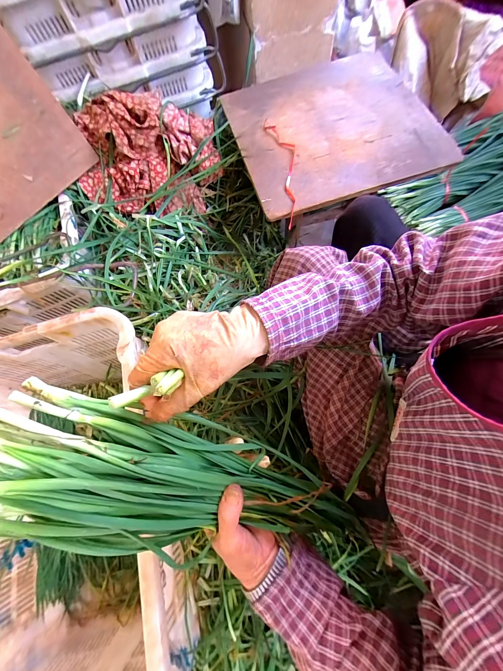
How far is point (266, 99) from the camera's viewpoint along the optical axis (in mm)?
630

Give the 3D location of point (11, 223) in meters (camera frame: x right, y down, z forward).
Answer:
(-0.534, -0.249, 0.550)

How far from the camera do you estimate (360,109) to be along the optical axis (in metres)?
0.572

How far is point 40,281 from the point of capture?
482 millimetres

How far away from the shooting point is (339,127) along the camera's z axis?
0.560 m

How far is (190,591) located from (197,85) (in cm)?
119.7

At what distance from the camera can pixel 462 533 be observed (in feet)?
0.525

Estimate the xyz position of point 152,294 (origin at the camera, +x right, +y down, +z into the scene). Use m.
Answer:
(-0.225, -0.092, 0.563)

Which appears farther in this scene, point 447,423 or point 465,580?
point 447,423

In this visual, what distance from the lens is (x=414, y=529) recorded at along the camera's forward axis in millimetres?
191

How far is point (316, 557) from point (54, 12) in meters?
1.075

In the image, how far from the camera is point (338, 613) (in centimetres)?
25.2

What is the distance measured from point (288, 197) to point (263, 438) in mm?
483

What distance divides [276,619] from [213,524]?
0.111 meters

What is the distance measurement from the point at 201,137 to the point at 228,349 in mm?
631

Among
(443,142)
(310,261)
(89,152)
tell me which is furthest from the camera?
(89,152)

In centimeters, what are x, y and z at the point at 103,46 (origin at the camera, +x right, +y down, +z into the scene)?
(-33.6, -65.5, 56.2)

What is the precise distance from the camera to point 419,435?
226 mm

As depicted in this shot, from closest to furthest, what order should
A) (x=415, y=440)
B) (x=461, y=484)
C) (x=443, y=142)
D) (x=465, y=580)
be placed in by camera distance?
(x=465, y=580) → (x=461, y=484) → (x=415, y=440) → (x=443, y=142)

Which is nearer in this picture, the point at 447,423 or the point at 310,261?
the point at 447,423

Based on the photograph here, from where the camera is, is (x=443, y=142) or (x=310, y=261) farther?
(x=443, y=142)

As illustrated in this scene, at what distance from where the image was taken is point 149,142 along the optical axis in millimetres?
568

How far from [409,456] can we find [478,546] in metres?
0.078
